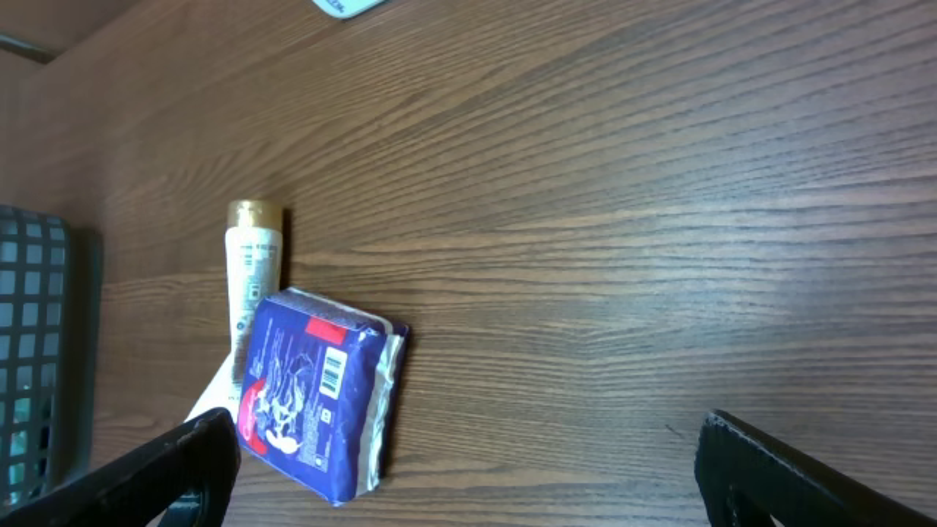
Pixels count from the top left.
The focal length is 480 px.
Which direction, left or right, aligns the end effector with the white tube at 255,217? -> left
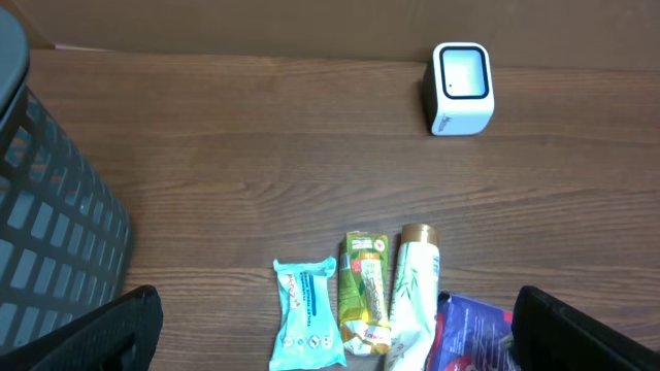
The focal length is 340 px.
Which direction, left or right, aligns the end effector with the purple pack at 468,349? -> right
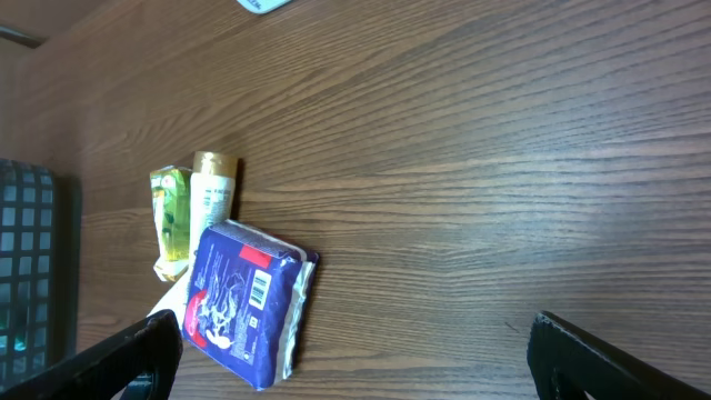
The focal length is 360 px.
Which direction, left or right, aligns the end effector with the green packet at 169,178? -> left
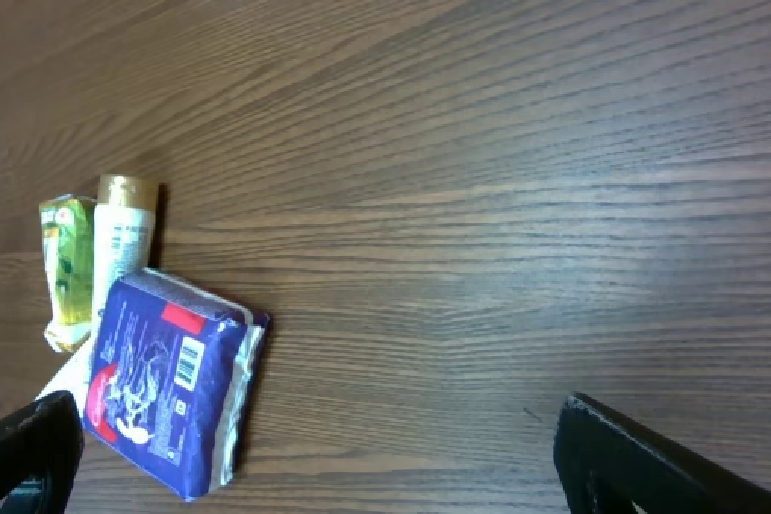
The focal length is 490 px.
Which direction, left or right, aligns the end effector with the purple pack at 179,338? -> left
